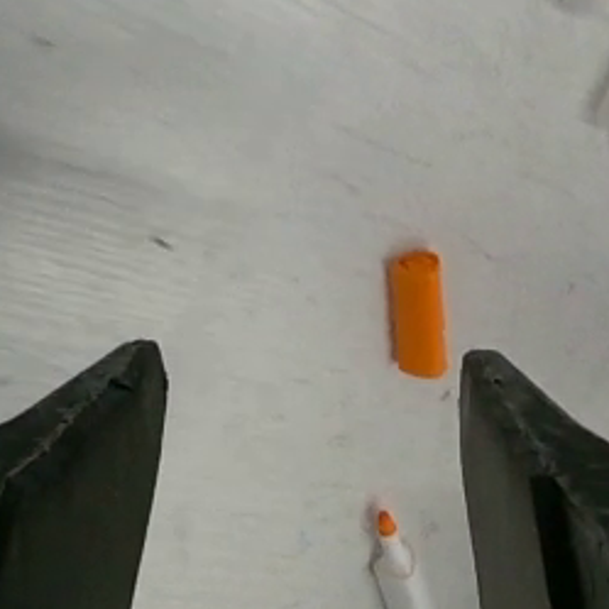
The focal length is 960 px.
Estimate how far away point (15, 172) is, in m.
0.182
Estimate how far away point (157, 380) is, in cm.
15.2
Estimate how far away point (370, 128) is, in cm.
21.5
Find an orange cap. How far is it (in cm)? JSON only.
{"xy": [417, 299], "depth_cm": 23.2}
